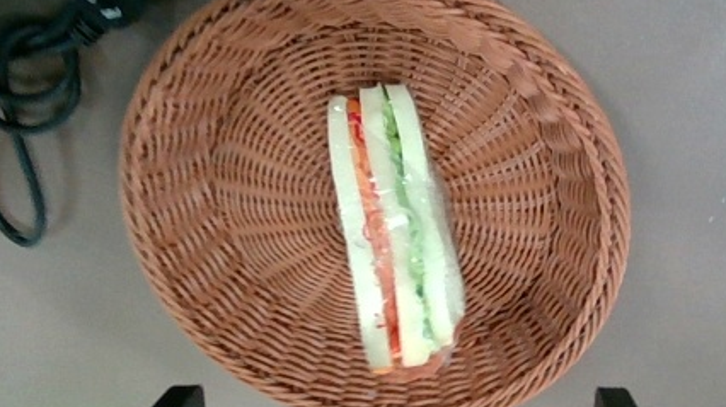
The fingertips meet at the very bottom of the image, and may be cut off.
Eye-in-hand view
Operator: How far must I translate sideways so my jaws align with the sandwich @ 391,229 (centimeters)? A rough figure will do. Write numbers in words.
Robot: left two centimetres
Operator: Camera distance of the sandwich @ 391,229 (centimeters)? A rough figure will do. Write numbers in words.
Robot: thirty-three centimetres
